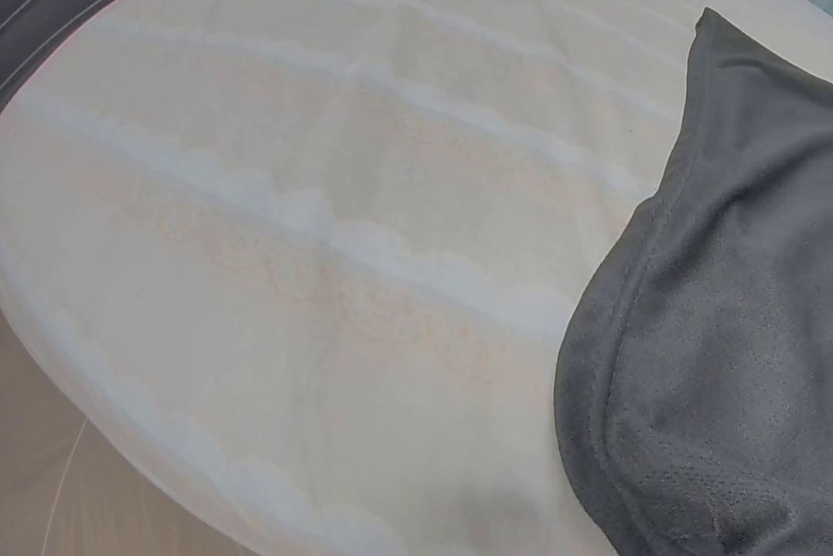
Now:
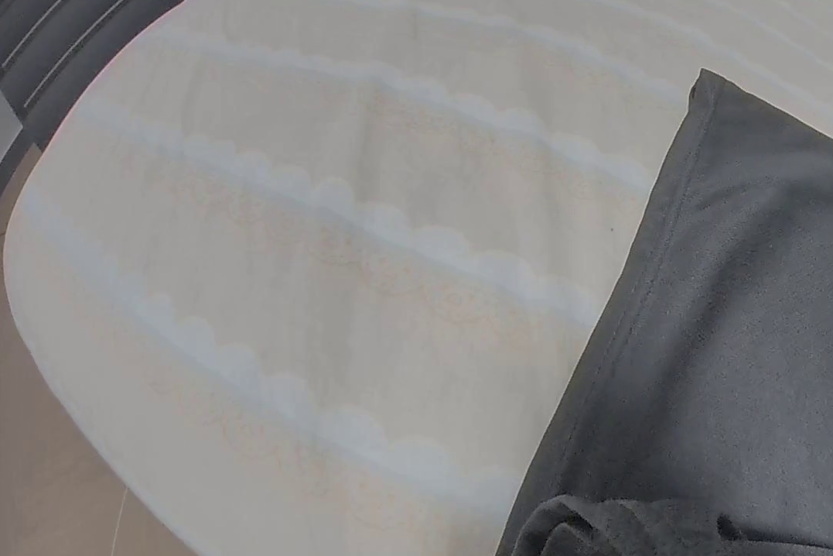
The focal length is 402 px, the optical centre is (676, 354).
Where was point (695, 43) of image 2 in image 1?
[679, 33]
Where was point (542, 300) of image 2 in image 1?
[575, 165]
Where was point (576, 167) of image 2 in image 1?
[595, 88]
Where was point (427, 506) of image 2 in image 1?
[450, 322]
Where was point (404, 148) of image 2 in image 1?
[439, 54]
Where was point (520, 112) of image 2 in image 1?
[542, 48]
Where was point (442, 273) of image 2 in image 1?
[479, 135]
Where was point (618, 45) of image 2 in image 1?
[617, 23]
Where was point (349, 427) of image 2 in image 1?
[367, 241]
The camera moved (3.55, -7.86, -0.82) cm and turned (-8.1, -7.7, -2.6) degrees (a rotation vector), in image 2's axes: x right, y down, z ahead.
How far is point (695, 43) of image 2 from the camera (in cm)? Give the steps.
Same point in image 1: (679, 33)
Lens distortion: too large to triangulate
Depth by eye ≈ 24.2 cm
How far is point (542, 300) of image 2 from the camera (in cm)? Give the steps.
Same point in image 1: (575, 165)
Lens distortion: too large to triangulate
Depth by eye ≈ 15.4 cm
